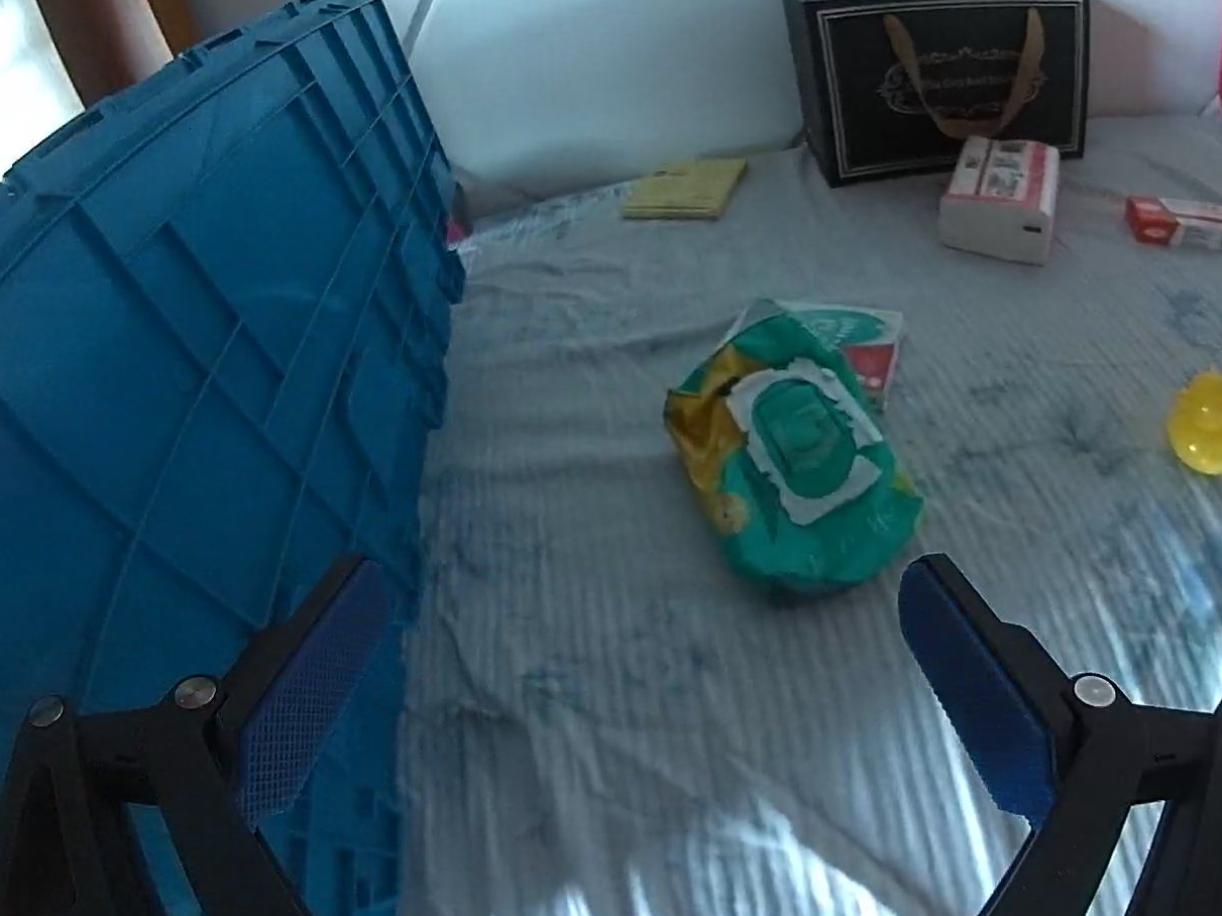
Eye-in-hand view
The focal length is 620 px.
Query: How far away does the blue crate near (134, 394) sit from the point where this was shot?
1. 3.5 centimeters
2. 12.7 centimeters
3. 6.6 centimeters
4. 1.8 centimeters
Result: 2
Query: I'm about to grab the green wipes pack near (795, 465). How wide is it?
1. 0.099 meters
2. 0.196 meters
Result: 1
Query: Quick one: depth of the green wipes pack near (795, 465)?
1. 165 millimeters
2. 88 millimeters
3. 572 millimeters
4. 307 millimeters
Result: 4
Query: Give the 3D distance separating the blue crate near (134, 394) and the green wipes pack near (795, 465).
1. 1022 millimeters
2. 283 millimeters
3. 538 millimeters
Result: 2
